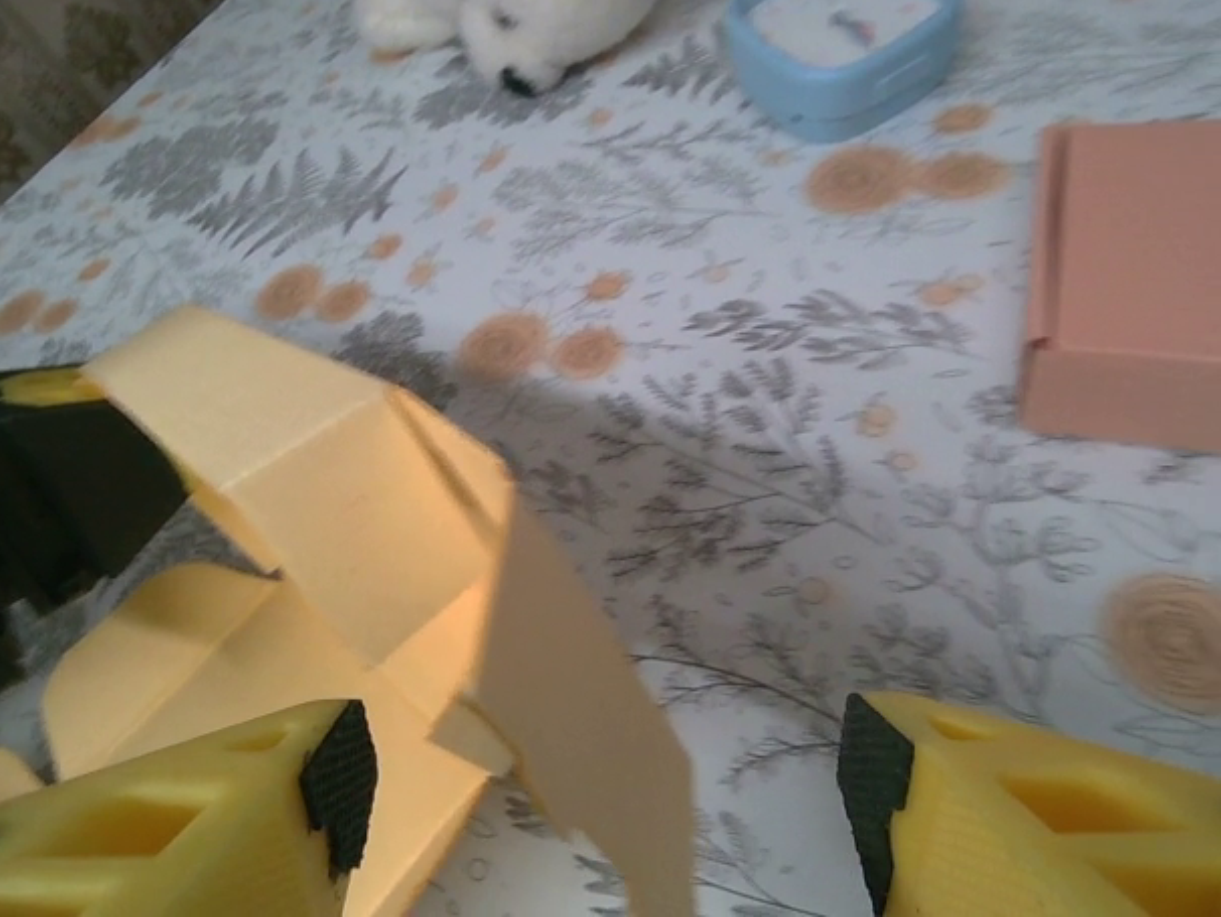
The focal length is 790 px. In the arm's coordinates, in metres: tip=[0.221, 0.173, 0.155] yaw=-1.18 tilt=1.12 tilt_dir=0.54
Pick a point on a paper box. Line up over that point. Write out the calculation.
Paper box: pixel (1131, 337)
Where the gripper would land: (765, 893)
Offset right in the picture ≈ 0.124 m
Offset up in the picture ≈ 0.123 m
Picture right, in the arm's axes = (cos(yaw), sin(yaw)) = (cos(-1.18), sin(-1.18)) = (0.381, -0.925)
Picture up, in the arm's axes = (-sin(yaw), cos(yaw)) = (0.925, 0.381)
Move = offset right × picture right + offset up × picture up = 0.124 × (0.381, -0.925) + 0.123 × (0.925, 0.381) = (0.161, -0.068) m
Goal = tip + move = (0.221, 0.173) + (0.161, -0.068) = (0.382, 0.105) m
Length of the move = √(0.161² + (-0.068)²) = 0.175 m
Lined up before the move (within 0.02 m)? 0.175 ≥ 0.02, so no
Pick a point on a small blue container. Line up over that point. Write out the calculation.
Small blue container: pixel (827, 105)
Where the gripper would land: (765, 893)
Offset right in the picture ≈ 0.071 m
Offset up in the picture ≈ 0.294 m
Picture right, in the arm's axes = (cos(yaw), sin(yaw)) = (cos(-1.18), sin(-1.18)) = (0.381, -0.925)
Picture up, in the arm's axes = (-sin(yaw), cos(yaw)) = (0.925, 0.381)
Move = offset right × picture right + offset up × picture up = 0.071 × (0.381, -0.925) + 0.294 × (0.925, 0.381) = (0.299, 0.046) m
Goal = tip + move = (0.221, 0.173) + (0.299, 0.046) = (0.520, 0.219) m
Length of the move = √(0.299² + 0.046²) = 0.303 m
Lined up before the move (within 0.02 m)? 0.303 ≥ 0.02, so no
